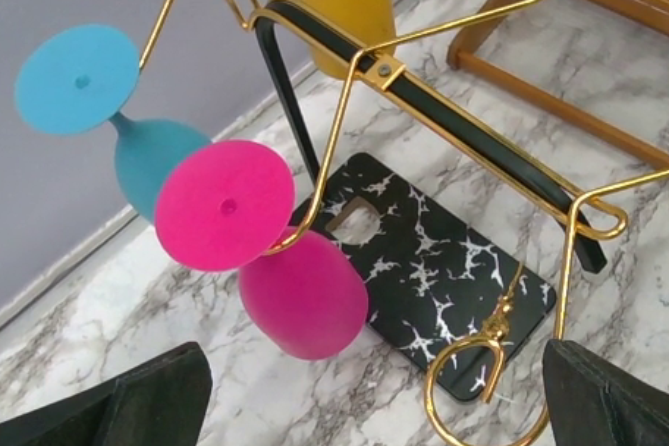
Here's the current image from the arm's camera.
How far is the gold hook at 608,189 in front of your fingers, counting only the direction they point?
0.130 m more.

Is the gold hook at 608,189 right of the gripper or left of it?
Right for the gold hook at 608,189.

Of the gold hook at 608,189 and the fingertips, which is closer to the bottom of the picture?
The fingertips are nearer the bottom of the picture than the gold hook at 608,189.

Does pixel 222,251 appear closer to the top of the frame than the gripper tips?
Yes.

